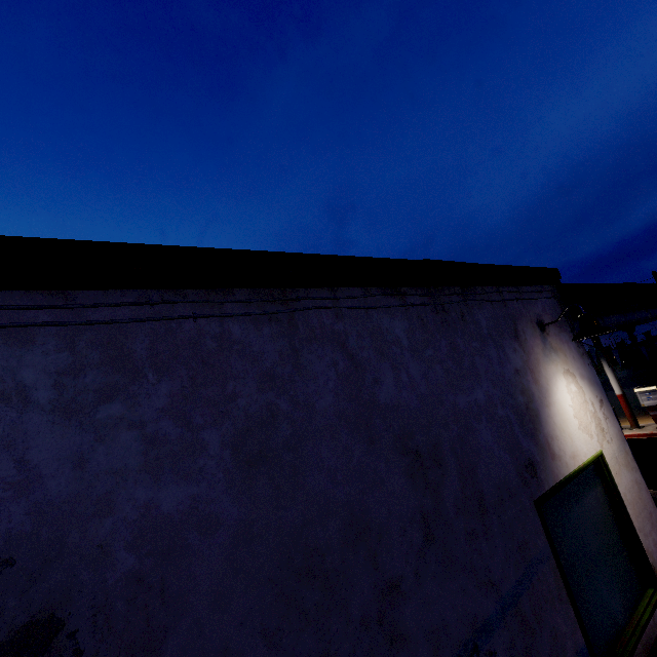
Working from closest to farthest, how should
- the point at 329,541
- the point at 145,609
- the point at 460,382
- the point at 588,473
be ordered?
1. the point at 145,609
2. the point at 329,541
3. the point at 460,382
4. the point at 588,473

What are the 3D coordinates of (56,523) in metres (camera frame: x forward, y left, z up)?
(1.46, 1.21, -0.86)

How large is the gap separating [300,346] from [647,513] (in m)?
5.14

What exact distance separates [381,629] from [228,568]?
1.08 metres

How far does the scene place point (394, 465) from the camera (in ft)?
8.12

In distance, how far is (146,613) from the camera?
1510mm

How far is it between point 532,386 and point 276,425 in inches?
125

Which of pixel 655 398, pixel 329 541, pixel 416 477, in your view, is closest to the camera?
pixel 329 541

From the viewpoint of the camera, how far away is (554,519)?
3.30 m

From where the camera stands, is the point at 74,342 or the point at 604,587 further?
the point at 604,587

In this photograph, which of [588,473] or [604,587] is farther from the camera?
[588,473]

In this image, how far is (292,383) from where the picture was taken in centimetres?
227

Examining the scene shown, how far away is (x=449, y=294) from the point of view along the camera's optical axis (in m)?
3.54

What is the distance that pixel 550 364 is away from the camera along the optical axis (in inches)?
165

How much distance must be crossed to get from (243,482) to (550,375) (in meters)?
3.96

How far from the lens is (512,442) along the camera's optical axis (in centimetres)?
328

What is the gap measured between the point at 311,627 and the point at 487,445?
209cm

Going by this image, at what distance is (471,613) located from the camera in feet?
7.84

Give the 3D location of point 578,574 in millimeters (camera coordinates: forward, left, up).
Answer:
(3209, -2442, -2402)

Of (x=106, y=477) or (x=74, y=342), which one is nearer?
(x=106, y=477)

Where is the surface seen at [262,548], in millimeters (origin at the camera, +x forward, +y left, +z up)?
(1839, 371, -1233)

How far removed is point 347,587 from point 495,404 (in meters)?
2.22

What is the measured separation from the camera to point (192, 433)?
1852 mm
